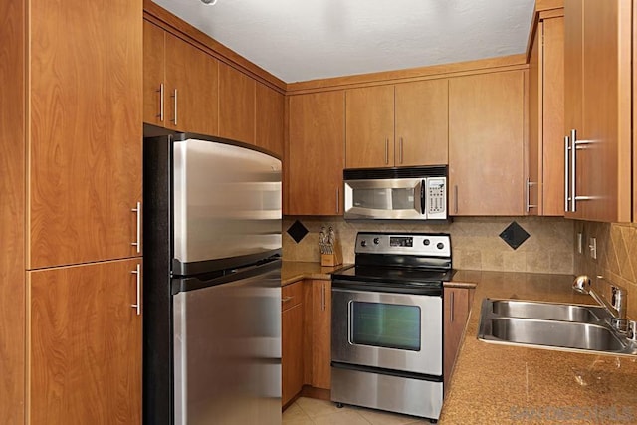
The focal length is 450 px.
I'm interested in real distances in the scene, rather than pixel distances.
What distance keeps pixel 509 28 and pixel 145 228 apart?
2.04 m

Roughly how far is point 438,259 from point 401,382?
911 millimetres

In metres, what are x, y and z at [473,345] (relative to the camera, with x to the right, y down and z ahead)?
(0.49, 0.43, 1.45)

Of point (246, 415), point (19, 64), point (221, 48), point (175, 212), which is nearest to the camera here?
point (19, 64)

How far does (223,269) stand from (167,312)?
274 millimetres

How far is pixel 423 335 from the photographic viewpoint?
2.76 meters

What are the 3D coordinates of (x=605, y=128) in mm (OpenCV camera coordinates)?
(522, -152, 825)

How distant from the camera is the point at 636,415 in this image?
3.06ft

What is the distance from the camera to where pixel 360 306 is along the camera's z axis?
294cm

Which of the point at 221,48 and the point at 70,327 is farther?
the point at 221,48

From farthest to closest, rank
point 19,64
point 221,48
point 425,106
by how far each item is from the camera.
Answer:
1. point 425,106
2. point 221,48
3. point 19,64

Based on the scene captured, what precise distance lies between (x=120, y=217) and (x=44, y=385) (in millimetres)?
562

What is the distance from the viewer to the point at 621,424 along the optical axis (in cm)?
89

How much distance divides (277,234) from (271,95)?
132 cm

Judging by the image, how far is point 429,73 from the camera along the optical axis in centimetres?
302

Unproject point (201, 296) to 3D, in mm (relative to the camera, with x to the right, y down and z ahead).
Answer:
(-442, 316, 1716)

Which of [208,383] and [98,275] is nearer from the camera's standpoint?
[98,275]

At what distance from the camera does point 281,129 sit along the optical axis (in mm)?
3371

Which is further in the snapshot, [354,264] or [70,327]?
[354,264]

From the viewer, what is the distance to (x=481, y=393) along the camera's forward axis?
1065 mm

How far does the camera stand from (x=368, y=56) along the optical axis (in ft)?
9.19

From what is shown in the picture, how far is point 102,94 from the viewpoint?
1519 millimetres

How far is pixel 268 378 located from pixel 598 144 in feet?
5.78
